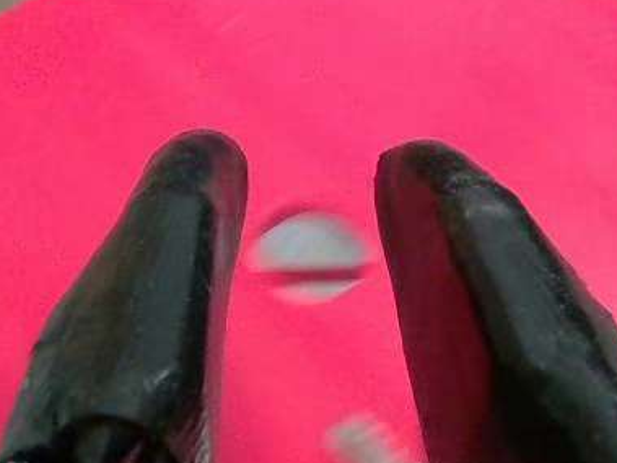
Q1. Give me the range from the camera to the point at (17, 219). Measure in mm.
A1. The depth is 191 millimetres.

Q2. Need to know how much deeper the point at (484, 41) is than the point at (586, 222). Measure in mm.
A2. It's 45 millimetres deeper.

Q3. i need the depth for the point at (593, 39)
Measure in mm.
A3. I'd estimate 238 millimetres.

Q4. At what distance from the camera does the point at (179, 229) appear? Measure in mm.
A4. 65 millimetres.

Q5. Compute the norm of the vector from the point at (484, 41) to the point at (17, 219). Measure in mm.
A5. ~170 millimetres

